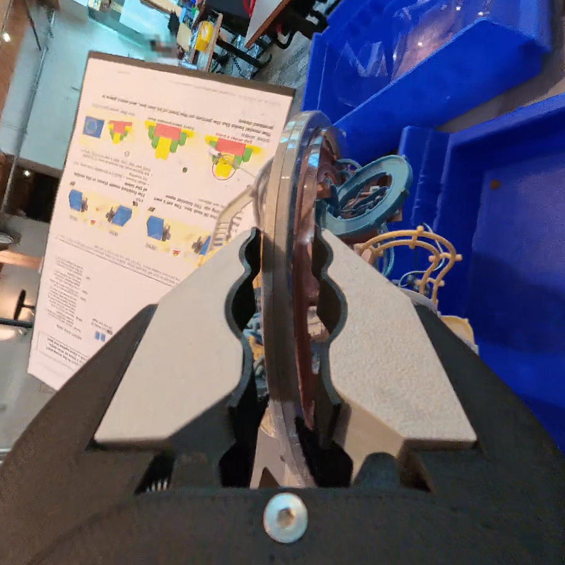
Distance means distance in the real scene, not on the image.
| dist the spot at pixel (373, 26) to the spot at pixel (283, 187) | 0.513 metres |
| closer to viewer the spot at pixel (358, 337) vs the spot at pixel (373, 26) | the spot at pixel (358, 337) |
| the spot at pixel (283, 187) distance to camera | 0.133 metres |
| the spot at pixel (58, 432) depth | 0.066 metres |
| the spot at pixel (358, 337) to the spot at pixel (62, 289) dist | 0.498 metres |
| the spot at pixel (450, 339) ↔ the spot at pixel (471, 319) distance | 0.283 metres |
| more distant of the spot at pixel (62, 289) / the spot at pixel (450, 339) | the spot at pixel (62, 289) |
